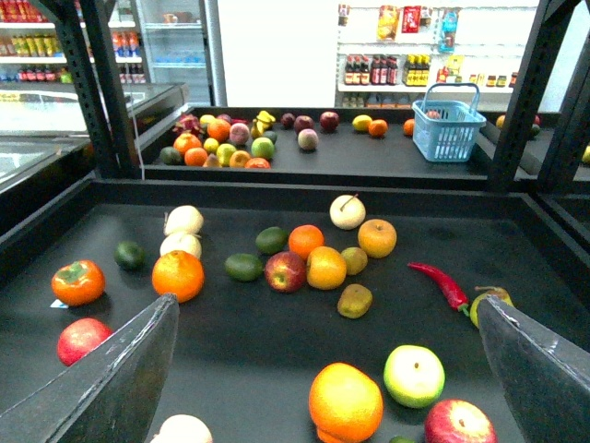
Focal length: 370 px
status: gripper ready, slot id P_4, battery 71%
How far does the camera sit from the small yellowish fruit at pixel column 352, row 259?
77.8 centimetres
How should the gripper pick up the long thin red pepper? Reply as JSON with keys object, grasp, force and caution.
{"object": "red chili pepper", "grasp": "close across the narrow width near the middle", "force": "light", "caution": "avoid crushing it or bumping the yellow item at its end"}
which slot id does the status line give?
P_4
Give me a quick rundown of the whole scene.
Various round fruits or vegetables are scattered over a dark display surface, with gripper fingers reaching in from both lower sides. Behind it is a second dark bin with more produce and a basket. Shelves of bottles and packaged goods stand further back.
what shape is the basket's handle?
a curved arch
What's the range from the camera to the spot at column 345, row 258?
78.0 centimetres
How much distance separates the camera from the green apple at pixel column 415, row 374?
50.2 centimetres
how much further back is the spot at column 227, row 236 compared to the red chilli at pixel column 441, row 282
18.1 centimetres
